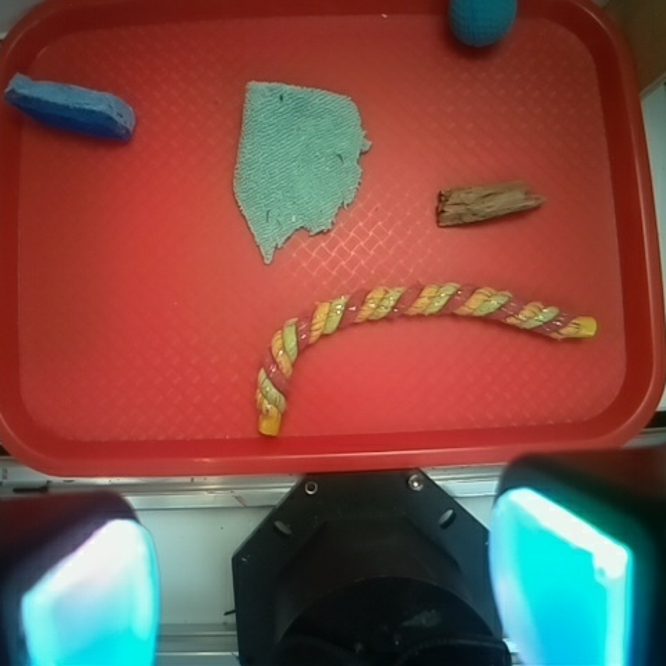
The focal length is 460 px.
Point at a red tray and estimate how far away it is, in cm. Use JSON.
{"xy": [322, 444], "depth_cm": 25.9}
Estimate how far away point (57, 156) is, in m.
0.268
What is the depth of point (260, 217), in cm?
26.9
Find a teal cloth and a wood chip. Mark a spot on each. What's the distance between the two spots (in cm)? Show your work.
Teal cloth: at (297, 160), depth ≈ 26.9 cm
Wood chip: at (489, 206), depth ≈ 26.8 cm
Offset across the image ≈ 11.6 cm
Depth offset = 26.9 - 26.8 = 0.1 cm
Straight-line distance = √(offset across the image² + depth offset²) = √(11.6² + 0.1²) = 11.6 cm
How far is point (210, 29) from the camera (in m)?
0.275
